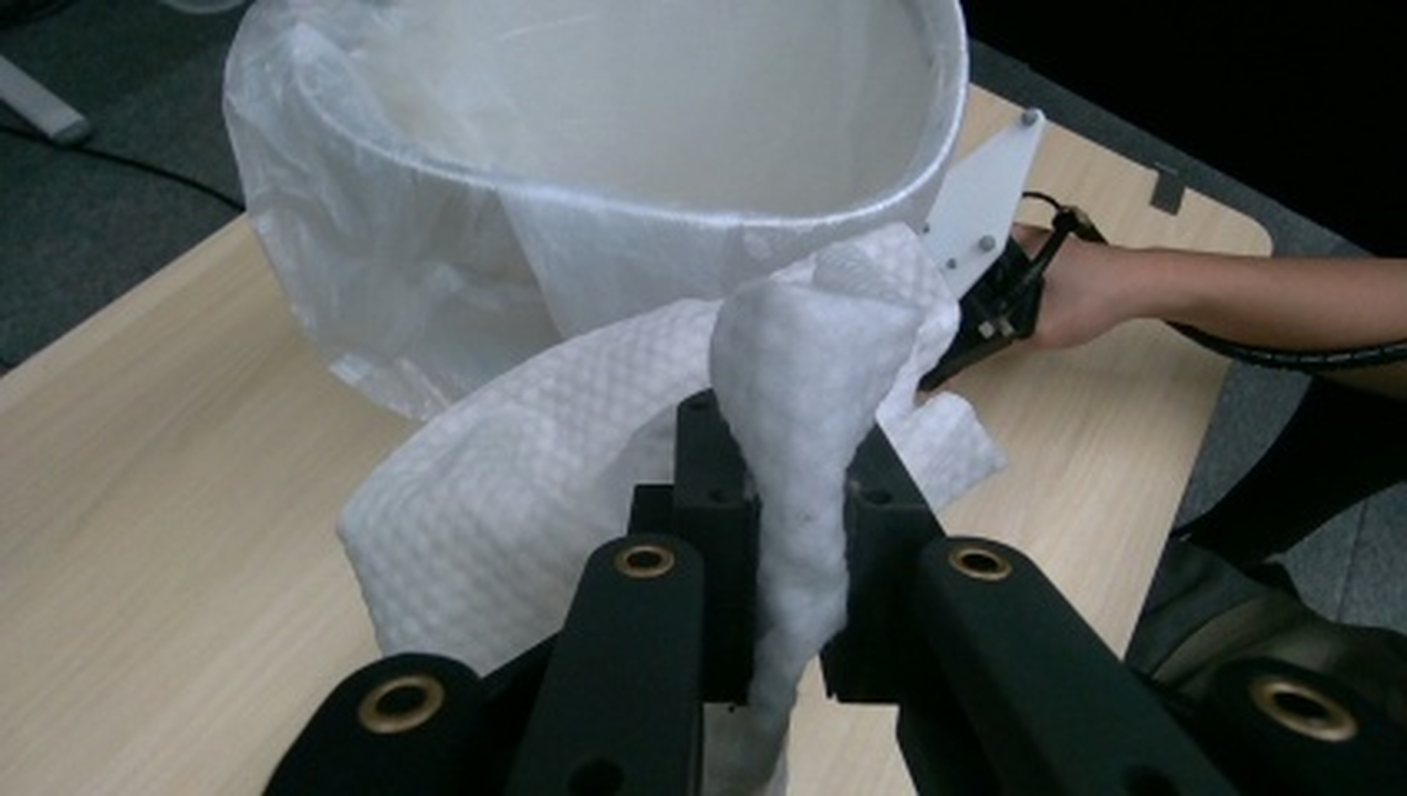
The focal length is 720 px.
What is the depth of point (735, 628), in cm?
8.1
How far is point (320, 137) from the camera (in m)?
0.194
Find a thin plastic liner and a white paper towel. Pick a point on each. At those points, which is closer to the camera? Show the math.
Thin plastic liner: pixel (436, 194), depth ≈ 19.1 cm
White paper towel: pixel (482, 515), depth ≈ 12.2 cm
Compare the depths: 12.2 < 19.1
Closer: white paper towel
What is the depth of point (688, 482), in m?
0.083
